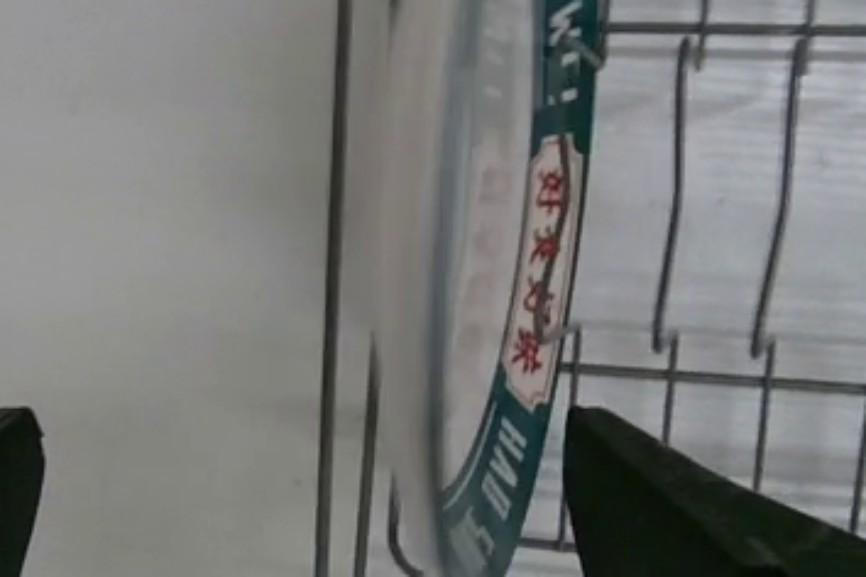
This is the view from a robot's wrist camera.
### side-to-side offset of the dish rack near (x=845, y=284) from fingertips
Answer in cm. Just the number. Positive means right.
17.5

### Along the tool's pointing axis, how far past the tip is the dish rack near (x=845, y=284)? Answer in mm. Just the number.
125

